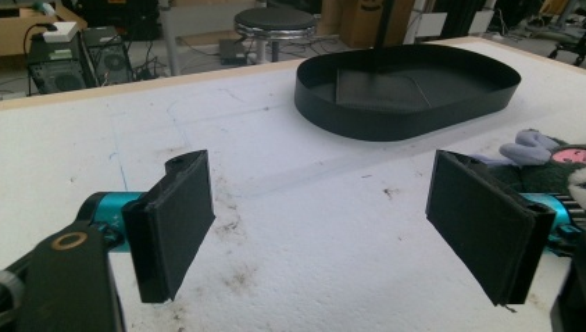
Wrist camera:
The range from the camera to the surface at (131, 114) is thirty centimetres.
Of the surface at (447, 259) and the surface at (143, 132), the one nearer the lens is the surface at (447, 259).
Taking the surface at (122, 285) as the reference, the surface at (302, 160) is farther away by nine centimetres.
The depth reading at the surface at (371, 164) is twenty-five centimetres.
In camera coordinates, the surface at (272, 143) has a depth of twenty-seven centimetres.
